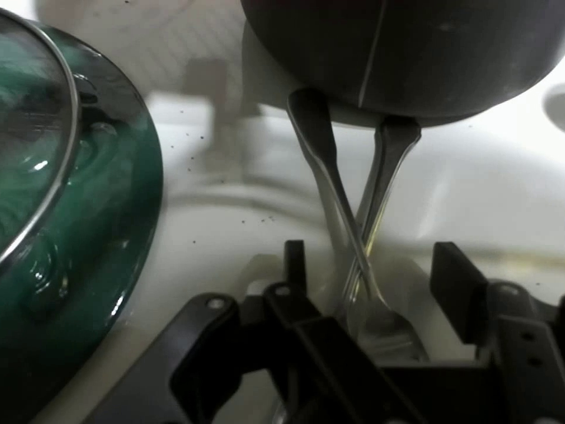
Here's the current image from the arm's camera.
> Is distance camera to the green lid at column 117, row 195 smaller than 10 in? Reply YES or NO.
YES.
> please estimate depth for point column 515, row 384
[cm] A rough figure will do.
Approx. 8 cm.
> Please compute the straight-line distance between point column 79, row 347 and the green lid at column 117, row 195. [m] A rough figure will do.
Approx. 0.06 m.
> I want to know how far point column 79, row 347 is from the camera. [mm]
Approx. 151 mm.
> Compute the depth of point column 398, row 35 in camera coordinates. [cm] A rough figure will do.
Approx. 17 cm.
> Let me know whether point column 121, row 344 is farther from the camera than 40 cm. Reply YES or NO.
NO.
